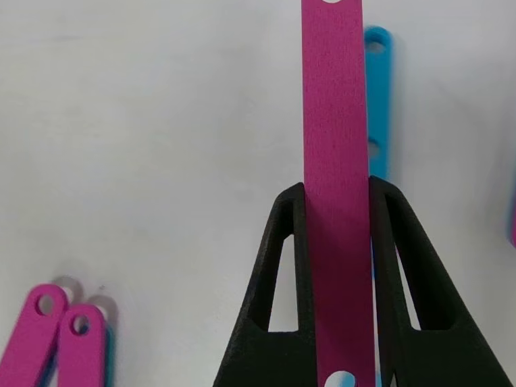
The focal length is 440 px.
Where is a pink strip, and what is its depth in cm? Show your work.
Location: (333, 100)
Edge pixels: (304, 188), (368, 186)
Size in pixels = sqrt((368 - 304)^2 + (188 - 186)^2) = 64 px
Physical size: about 1.8 cm
Depth = focal length * physical size / size in pixels = 440 * 1.8 / 64 = 12.4 cm
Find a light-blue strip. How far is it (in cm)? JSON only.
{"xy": [378, 88], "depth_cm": 20.0}
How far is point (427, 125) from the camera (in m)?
0.20
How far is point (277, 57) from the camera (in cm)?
21.6
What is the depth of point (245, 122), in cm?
21.3
